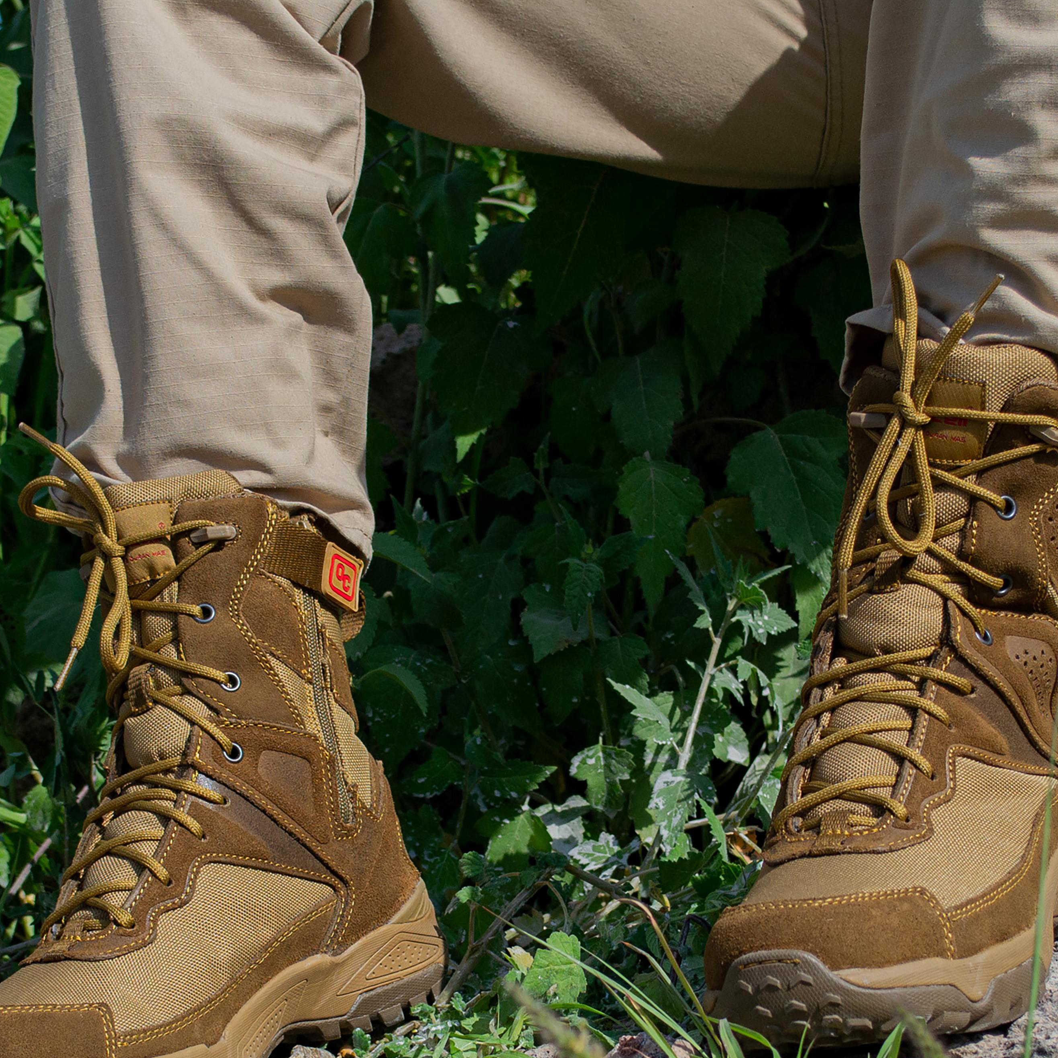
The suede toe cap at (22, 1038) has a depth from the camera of 724 millimeters.
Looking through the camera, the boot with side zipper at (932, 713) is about 762 millimeters away.
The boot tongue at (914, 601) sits 778 millimeters from the camera.
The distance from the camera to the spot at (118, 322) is 816 millimeters.
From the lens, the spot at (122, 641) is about 810 millimeters away.
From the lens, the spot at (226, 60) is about 817 millimeters away.
